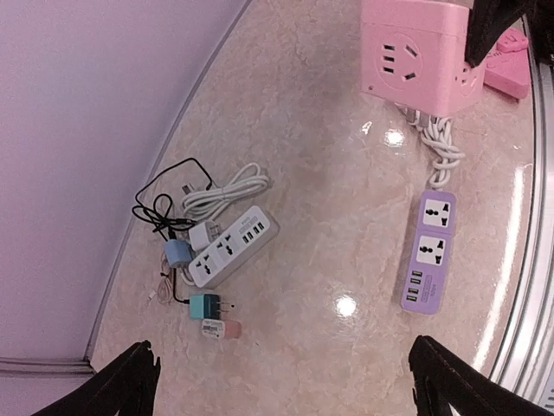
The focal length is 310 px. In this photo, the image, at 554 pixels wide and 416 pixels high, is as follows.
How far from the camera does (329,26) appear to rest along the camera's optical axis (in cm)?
58.1

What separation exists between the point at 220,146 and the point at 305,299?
33.5 centimetres

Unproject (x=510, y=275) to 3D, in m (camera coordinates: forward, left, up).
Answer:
(0.316, -0.306, -0.088)

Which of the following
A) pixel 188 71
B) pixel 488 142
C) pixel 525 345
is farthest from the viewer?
pixel 188 71

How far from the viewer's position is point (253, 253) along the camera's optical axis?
474mm

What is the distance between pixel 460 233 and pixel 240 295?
33.8 cm

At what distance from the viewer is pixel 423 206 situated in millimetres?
366

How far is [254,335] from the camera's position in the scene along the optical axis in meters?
0.435

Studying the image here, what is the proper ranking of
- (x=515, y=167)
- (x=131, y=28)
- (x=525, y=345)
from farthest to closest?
1. (x=131, y=28)
2. (x=515, y=167)
3. (x=525, y=345)

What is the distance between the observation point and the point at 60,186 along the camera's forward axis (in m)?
0.486

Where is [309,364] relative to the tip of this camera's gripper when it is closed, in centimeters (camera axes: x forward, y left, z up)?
(29.5, -4.3, -16.7)

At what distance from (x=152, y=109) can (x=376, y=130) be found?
1.588 ft

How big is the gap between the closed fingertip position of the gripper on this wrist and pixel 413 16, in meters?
0.158

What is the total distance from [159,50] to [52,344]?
70.8 centimetres

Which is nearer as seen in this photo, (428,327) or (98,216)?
(428,327)

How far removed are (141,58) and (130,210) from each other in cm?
34.2

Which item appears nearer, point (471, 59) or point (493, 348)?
point (471, 59)

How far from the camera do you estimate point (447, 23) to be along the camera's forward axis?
0.107 meters

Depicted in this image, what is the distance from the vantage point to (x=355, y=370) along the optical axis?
0.362m

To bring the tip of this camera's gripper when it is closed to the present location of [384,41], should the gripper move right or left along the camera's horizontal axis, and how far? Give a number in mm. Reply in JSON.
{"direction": "right", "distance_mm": 55}

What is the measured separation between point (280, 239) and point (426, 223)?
21.9 cm

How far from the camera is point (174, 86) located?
66.4 cm

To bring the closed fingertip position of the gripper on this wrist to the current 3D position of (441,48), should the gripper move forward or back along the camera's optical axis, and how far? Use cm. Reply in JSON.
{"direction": "forward", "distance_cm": 2.1}

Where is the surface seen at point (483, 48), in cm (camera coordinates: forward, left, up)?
(11.5, -10.4, 8.1)

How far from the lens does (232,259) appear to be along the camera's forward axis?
0.458 meters

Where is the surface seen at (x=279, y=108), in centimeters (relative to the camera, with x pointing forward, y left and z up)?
(55.6, -0.2, 18.8)
